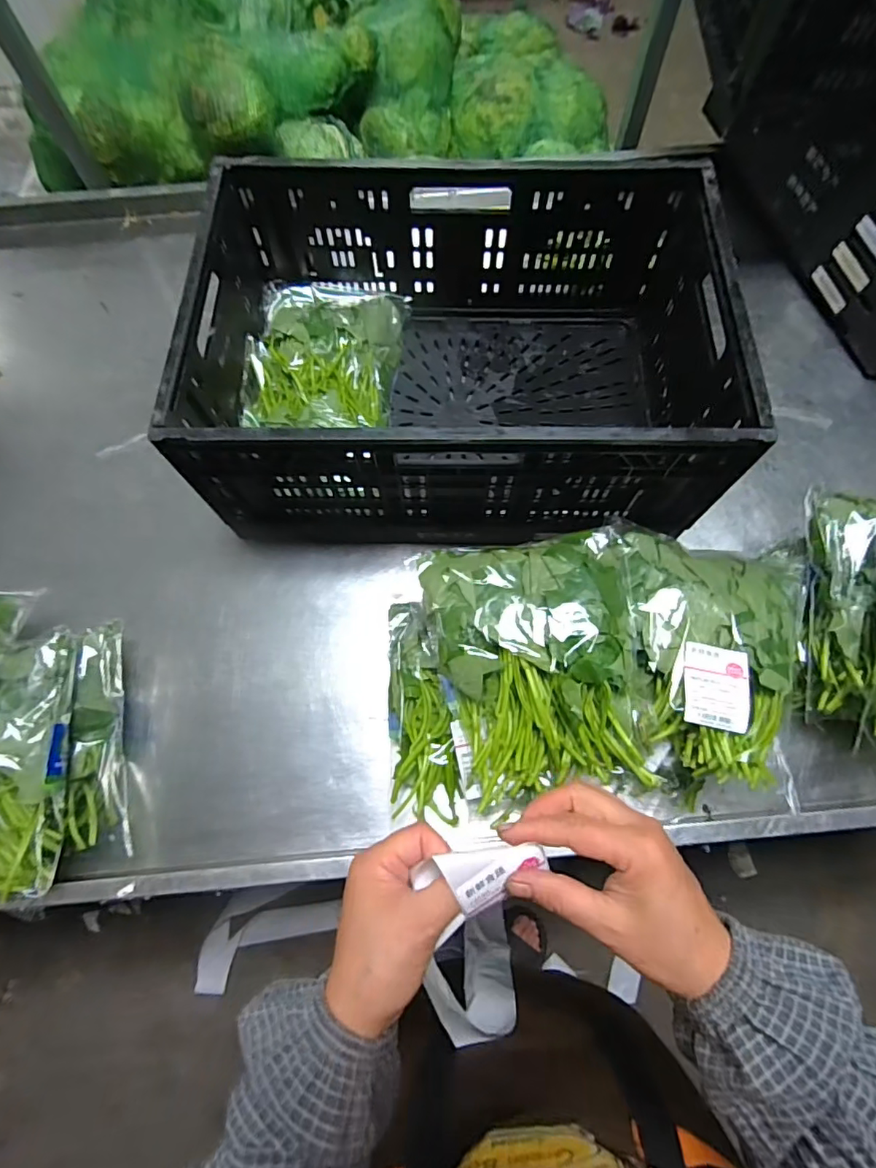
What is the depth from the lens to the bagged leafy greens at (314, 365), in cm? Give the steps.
Edge pixels: (244, 356), (400, 355)
Actual size parallel to the image plane: about 22.1 cm
Size in pixels = sqrt((400 - 244)^2 + (356 - 355)^2) = 156 px
Focal length: about 520 px
Depth = focal length * actual size / size in pixels = 520 * 22.1 / 156 = 73.7 cm
